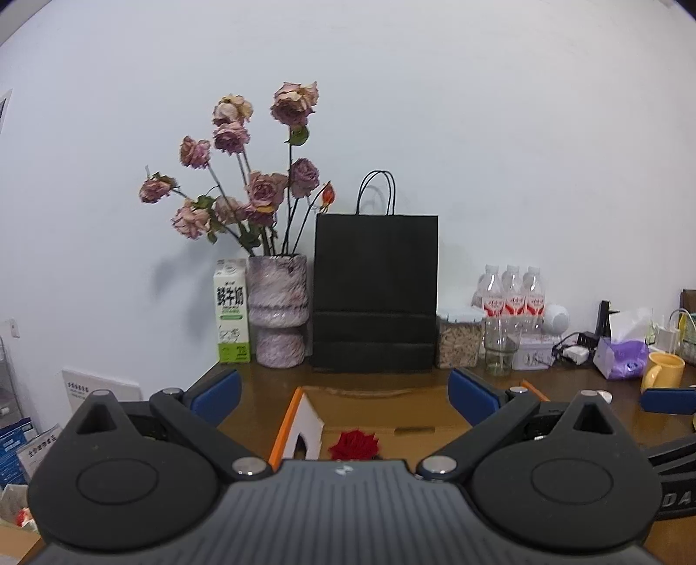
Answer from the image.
**Question:** How much distance separates the camera from the spot at (489, 452)? I need it in inches. Digits only.
**Answer:** 2.5

**Question:** What's the as-the-crow-flies distance from the spot at (209, 185) to the spot at (434, 131)? I need it in inches. Digits only.
**Answer:** 22.7

**Question:** For this image, is the spot at (608, 217) less than 43 inches away from the camera? Reply YES or NO.
**Answer:** YES

**Question:** 60 inches — is the spot at (434, 131) closer than that to the camera? Reply YES or NO.
**Answer:** YES

